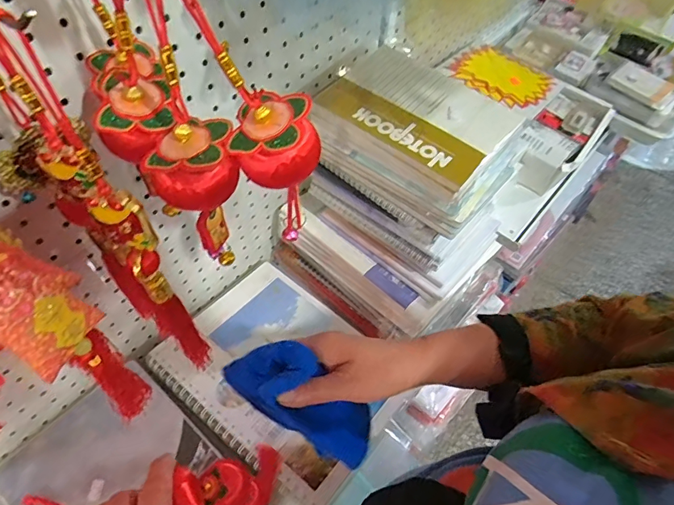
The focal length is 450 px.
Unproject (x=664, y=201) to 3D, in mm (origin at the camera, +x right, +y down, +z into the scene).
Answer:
(1341, -210, 1860)

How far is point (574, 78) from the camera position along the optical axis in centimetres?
87.4

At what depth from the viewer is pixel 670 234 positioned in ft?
5.802

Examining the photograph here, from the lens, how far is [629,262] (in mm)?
1686

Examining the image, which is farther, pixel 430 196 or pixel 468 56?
pixel 468 56

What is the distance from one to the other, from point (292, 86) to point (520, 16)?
69.6 cm

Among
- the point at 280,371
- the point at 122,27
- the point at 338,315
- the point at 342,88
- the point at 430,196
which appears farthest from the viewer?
the point at 338,315

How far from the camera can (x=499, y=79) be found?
79.2cm

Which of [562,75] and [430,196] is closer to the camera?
[430,196]

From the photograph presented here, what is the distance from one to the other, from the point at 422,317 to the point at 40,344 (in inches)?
16.92

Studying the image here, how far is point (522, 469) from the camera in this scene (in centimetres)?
26.2

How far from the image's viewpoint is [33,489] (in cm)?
47.3

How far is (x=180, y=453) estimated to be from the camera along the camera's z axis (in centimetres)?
50.6

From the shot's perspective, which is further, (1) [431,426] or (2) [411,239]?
(1) [431,426]

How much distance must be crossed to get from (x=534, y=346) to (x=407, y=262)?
0.218m

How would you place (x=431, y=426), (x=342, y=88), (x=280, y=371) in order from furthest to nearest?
1. (x=431, y=426)
2. (x=342, y=88)
3. (x=280, y=371)

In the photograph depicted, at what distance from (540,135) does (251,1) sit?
1.685ft

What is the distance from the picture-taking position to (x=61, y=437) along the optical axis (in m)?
0.514

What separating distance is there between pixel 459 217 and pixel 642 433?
0.281 m

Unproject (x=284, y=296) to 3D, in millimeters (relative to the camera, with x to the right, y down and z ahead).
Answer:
(-77, 64, 661)

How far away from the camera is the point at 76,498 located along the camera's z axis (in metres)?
0.470

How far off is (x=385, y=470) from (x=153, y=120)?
64.8 centimetres

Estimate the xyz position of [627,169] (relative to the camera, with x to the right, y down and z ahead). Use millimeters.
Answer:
(1201, -343, 1877)
